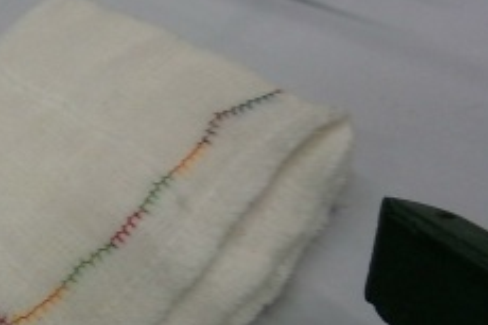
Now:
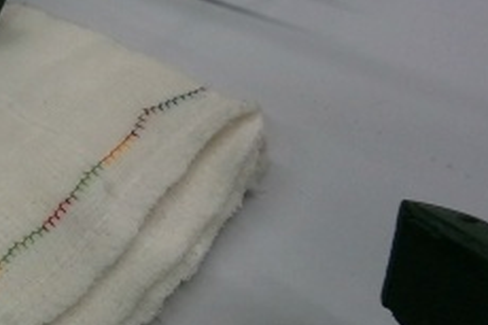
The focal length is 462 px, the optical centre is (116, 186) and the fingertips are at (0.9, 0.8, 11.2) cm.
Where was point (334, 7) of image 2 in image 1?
out of view
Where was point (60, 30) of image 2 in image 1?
[115, 23]
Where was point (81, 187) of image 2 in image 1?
[151, 200]
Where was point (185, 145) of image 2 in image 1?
[265, 155]
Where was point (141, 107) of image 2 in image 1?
[212, 111]
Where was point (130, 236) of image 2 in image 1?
[208, 256]
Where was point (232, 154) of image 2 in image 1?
[319, 166]
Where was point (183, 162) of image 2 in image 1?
[265, 175]
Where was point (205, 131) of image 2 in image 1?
[288, 140]
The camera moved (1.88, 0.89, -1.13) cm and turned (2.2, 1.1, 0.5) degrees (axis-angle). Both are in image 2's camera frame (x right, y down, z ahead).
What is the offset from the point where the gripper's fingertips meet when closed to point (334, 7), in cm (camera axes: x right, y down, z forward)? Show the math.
In image 1: out of view, so can't triangulate
Estimated depth ≈ 19.4 cm
Right of the camera = (x - centre x) * depth / focal length = (334 - 116) * 19.4 / 462 = 9.2 cm
Down from the camera = (y - centre y) * depth / focal length = (7 - 186) * 19.4 / 462 = -7.5 cm
Offset = (right, down, depth) - fingertips = (9.2, -7.5, 19.4) - (0.9, 0.8, 11.2) = (8.3, -8.3, 8.2) cm
Would the fingertips close on that exact spot? no
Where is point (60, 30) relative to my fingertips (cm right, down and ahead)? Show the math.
In image 1: (115, 23)
Lens distortion: small
With the camera's turn undone = (115, 23) rotated by (-2.2, -1.1, -0.5) degrees = (105, 43)
Shift in x = 105 - 60 = 45 px
Pixels from centre = 105 - 116 = -11 px
Depth = (focal length * move right - pixels from centre * move ahead) / shift = (462 * 1.88 - (-11) * (-1.13)) / 45 = (868.56 - 12.43) / 45 = 856.13 / 45 = 19.0 cm
Right of the camera = (x - centre x) * depth / focal length = (60 - 116) * 19.0 / 462 = -2.3 cm
Down from the camera = (y - centre y) * depth / focal length = (30 - 186) * 19.0 / 462 = -6.4 cm
Offset = (right, down, depth) - fingertips = (-2.3, -6.4, 19.0) - (0.9, 0.8, 11.2) = (-3.2, -7.2, 7.8) cm
Would the fingertips close on that exact spot? no
